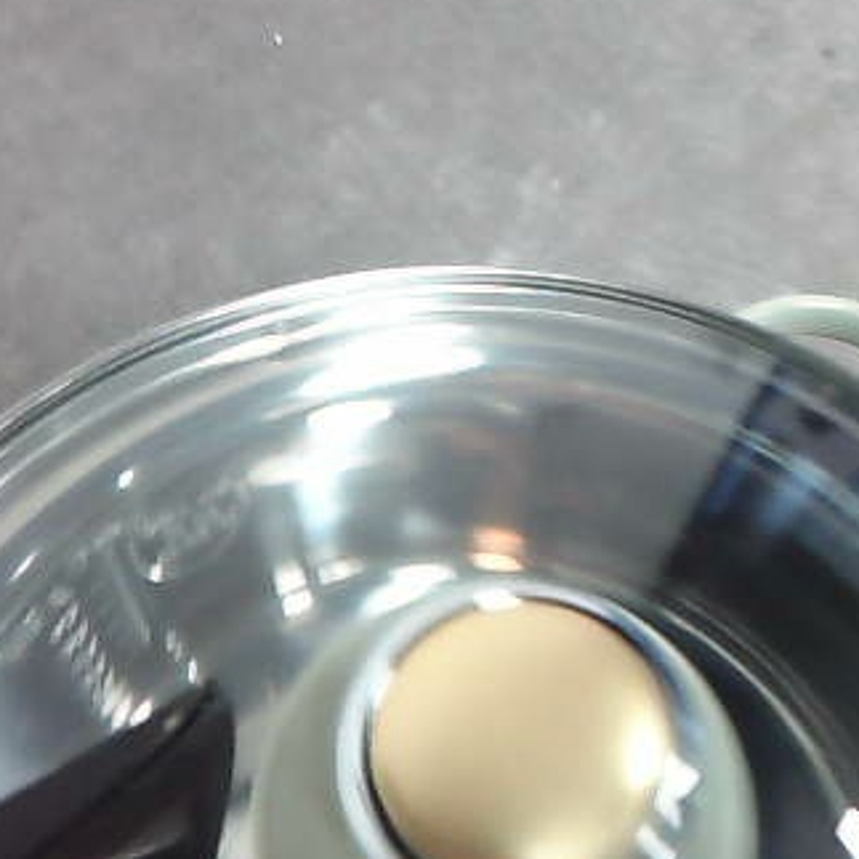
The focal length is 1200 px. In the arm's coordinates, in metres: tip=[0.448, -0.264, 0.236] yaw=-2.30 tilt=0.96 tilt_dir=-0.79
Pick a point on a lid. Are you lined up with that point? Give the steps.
Lid: at (639, 589)
Spot straight below the gripper: (543, 784)
Offset right in the image: about 0.030 m
Offset up in the image: about 0.090 m
Image right, in the arm's axes = (cos(yaw), sin(yaw)) = (cos(-2.30), sin(-2.30)) = (-0.666, -0.746)
Image up, in the arm's axes = (-sin(yaw), cos(yaw)) = (0.746, -0.666)
Move = offset right * image right + offset up * image up = 0.030 * (-0.666, -0.746) + 0.090 * (0.746, -0.666) = (0.047, -0.082) m
Target = tip + move = (0.448, -0.264) + (0.047, -0.082) = (0.495, -0.346) m
Length of the move = sqrt(0.047^2 + (-0.082)^2) = 0.095 m
Lined up (within 0.02 m)? 0.095 >= 0.02, so no
